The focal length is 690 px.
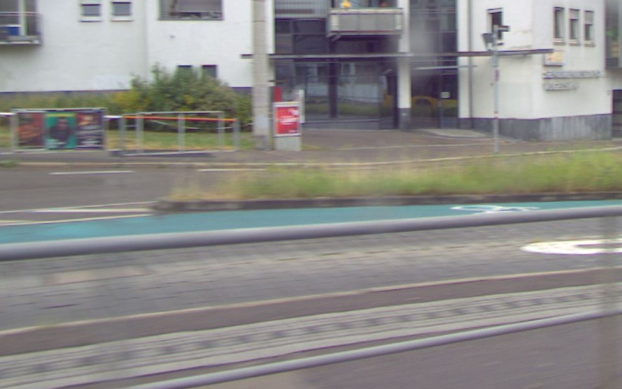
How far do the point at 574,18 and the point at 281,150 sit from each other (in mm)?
18057

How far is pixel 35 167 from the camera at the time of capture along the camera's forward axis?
50.1 feet

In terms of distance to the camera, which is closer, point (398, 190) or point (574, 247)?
point (574, 247)

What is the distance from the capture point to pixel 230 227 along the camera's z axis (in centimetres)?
819

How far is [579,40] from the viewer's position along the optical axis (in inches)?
1201

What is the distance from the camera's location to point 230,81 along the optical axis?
2923 cm

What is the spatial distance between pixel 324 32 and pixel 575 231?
76.8ft

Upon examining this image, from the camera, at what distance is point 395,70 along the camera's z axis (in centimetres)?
2996

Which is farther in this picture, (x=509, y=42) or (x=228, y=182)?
(x=509, y=42)

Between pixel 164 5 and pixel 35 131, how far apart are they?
16.3 meters

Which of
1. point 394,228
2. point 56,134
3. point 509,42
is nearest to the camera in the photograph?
point 394,228

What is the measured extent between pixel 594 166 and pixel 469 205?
302cm

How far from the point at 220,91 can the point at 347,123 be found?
6.34 metres

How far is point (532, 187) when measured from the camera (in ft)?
35.5

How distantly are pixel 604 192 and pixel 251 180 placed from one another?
5728 millimetres

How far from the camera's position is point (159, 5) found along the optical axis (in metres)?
29.7

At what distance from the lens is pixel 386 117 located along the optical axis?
37603mm

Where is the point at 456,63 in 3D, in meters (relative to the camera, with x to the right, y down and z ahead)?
(6.29, -5.41, 28.79)

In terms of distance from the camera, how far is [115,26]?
29.3 metres

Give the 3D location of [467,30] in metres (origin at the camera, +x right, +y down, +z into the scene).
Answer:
(7.26, -7.29, 30.84)

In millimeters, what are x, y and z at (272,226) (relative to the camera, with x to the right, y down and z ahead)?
(-435, 349, 8242)

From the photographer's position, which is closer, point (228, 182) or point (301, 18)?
point (228, 182)

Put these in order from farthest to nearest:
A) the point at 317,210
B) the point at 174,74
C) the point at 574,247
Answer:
1. the point at 174,74
2. the point at 317,210
3. the point at 574,247
